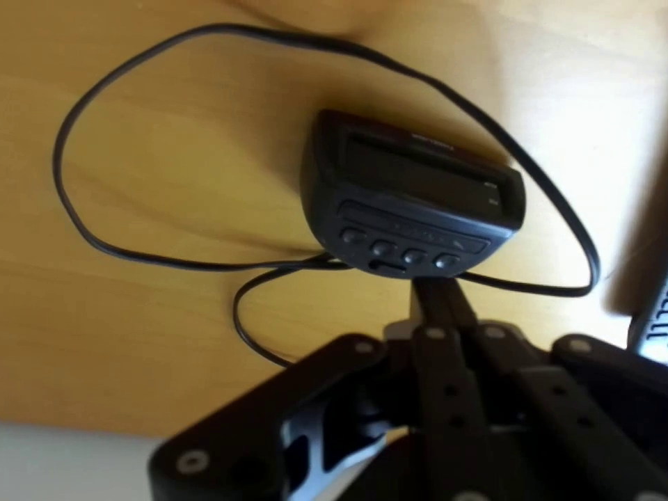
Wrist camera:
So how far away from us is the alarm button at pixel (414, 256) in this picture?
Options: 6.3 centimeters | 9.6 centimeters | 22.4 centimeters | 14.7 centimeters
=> 22.4 centimeters
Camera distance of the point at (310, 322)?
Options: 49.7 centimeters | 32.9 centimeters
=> 32.9 centimeters
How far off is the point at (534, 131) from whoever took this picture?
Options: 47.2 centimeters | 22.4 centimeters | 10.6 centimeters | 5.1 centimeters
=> 22.4 centimeters
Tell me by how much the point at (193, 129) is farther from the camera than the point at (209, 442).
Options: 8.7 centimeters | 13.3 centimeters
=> 13.3 centimeters
